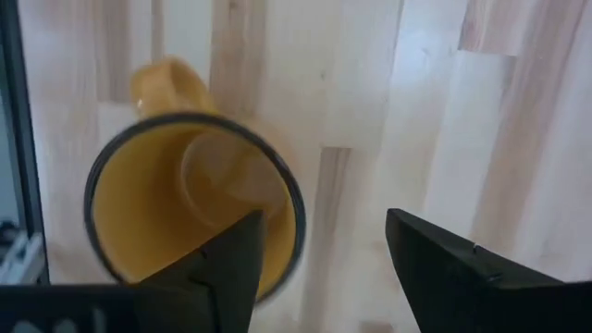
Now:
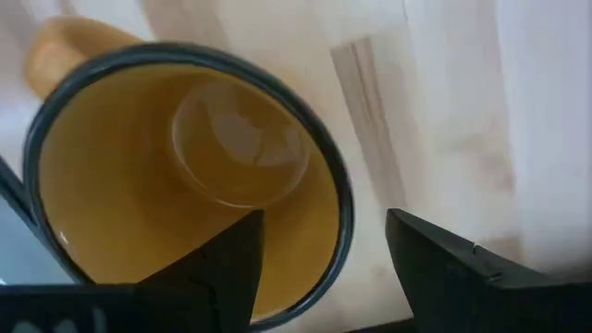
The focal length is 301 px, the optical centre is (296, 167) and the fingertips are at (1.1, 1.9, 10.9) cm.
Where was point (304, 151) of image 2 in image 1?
[279, 198]
